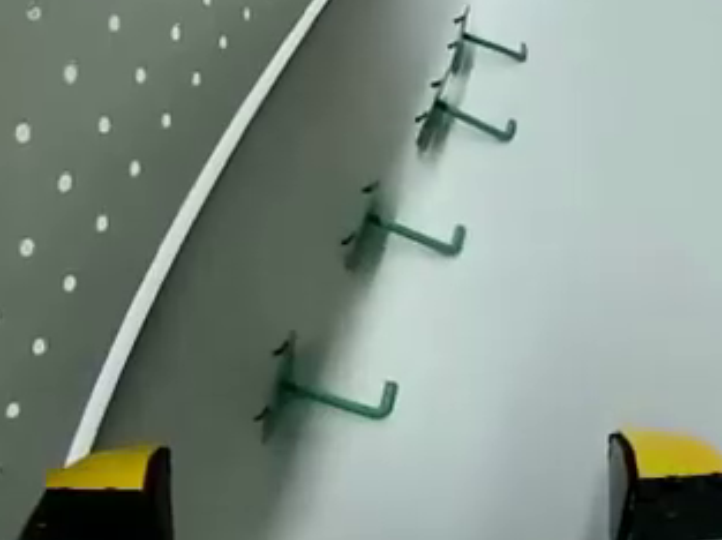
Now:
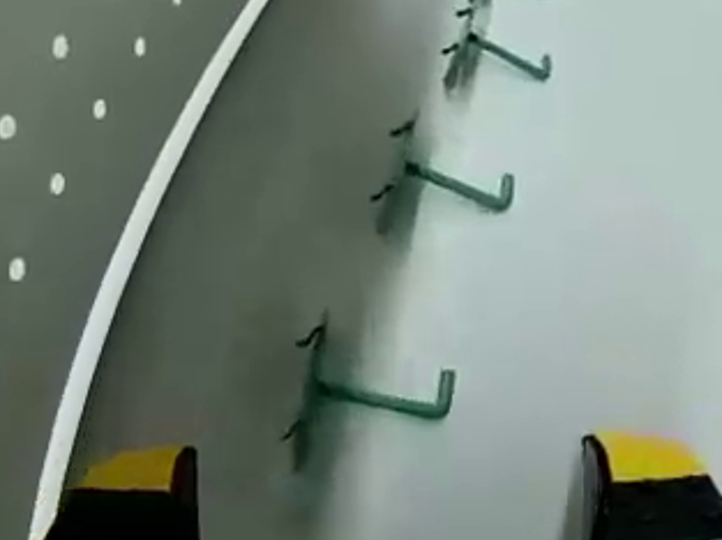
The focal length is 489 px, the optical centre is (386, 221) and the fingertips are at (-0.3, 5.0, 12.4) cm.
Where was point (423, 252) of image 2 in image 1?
[384, 287]
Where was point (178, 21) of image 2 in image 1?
[197, 98]
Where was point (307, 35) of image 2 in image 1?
[309, 104]
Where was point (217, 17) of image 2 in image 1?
[232, 93]
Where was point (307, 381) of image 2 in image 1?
[277, 380]
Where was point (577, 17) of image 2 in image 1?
[557, 77]
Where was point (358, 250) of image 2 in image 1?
[329, 281]
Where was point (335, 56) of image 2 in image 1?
[330, 122]
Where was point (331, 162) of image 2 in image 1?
[314, 207]
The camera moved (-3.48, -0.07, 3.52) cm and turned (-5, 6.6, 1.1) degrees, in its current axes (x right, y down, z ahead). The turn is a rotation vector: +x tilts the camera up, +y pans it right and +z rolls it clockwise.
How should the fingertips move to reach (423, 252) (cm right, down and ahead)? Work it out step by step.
Same point in image 1: (384, 287)
Lens distortion: small
Without the rotation = (384, 287) rotated by (5, -6.6, -1.1) degrees = (328, 245)
Parallax in x = 328 - 423 = -95 px
Pixels from centre = 328 - 386 = -58 px
Depth = (focal length * move right - pixels from centre * move ahead) / parallax = (489 * (-3.48) - (-58) * 3.52) / (-95) = (-1701.72 - (-204.16)) / (-95) = -1497.56 / (-95) = 15.8 cm
Right of the camera = (x - centre x) * depth / focal length = (423 - 386) * 15.8 / 489 = 1.2 cm
Down from the camera = (y - centre y) * depth / focal length = (252 - 221) * 15.8 / 489 = 1.0 cm
From the fingertips = (right, down, depth) - fingertips = (1.2, 1.0, 15.8) - (-0.3, 5.0, 12.4) = (1.5, -4.0, 3.4) cm
Would closing now pinch that exact spot? no
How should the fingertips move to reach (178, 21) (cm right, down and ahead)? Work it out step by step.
Same point in image 1: (197, 98)
Lens distortion: too large to triangulate
Depth by eye ~ 15.2 cm
Right of the camera ~ -7.4 cm
Down from the camera ~ -7.1 cm
From the fingertips = (right, down, depth) - fingertips = (-7.4, -7.1, 15.2) - (-0.3, 5.0, 12.4) = (-7.1, -12.1, 2.8) cm
Would closing now pinch that exact spot? no
